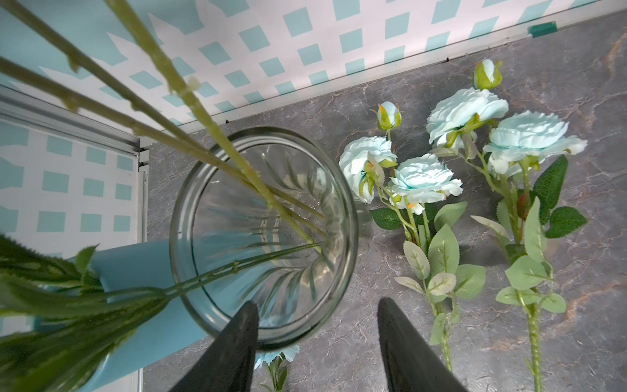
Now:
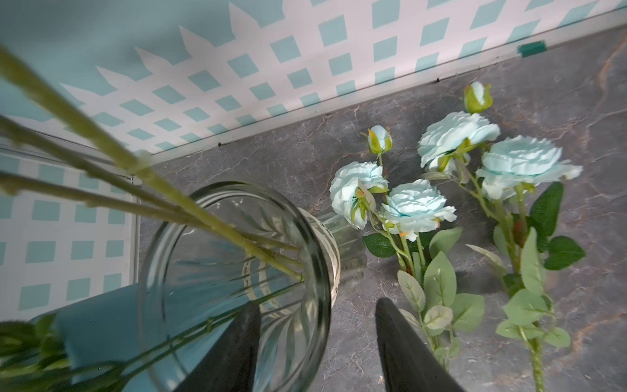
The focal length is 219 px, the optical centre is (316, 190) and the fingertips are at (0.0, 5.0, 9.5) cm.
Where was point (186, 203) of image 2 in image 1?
[222, 140]
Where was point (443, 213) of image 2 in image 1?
[450, 186]
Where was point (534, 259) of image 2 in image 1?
[537, 227]
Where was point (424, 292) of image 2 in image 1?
[429, 261]
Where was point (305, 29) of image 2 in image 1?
[319, 1]
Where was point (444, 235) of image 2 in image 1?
[449, 209]
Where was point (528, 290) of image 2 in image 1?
[529, 256]
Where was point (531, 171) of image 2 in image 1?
[538, 144]
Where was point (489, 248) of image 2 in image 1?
[493, 220]
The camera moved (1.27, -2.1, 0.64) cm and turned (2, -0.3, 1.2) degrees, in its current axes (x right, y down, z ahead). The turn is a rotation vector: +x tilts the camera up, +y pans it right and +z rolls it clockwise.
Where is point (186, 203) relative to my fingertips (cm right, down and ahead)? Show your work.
In image 1: (222, 140)
Lens distortion: small
Corrected for the turn = (222, 140) rotated by (-2, 0.3, -1.2) degrees = (223, 150)
Parallax in y = 150 - 203 = -53 px
Pixels from centre = 150 - 190 = -40 px
Depth = (focal length × move down - pixels from centre × move ahead) / parallax = (219 × (-2.1) - (-40) × 0.64) / (-53) = (-459.9 - (-25.6)) / (-53) = -434.3 / (-53) = 8.2 cm
Right of the camera = (x - centre x) × depth / focal length = (186 - 316) × 8.2 / 219 = -4.9 cm
Down from the camera = (y - centre y) × depth / focal length = (203 - 190) × 8.2 / 219 = 0.5 cm
From the fingertips = (right, down, depth) - fingertips = (-4.9, 0.5, 8.2) - (0.0, 5.0, 9.5) = (-4.9, -4.5, -1.3) cm
Is that point where the fingertips would close? no
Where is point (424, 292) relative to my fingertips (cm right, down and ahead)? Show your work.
In image 1: (429, 261)
Lens distortion: small, but non-square pixels can throw off triangulation
Depth ≈ 23.2 cm
Right of the camera ≈ 11.4 cm
Down from the camera ≈ 10.1 cm
From the fingertips = (right, down, depth) - fingertips = (11.4, 10.1, 23.2) - (0.0, 5.0, 9.5) = (11.4, 5.1, 13.7) cm
Is that point where the fingertips would close? no
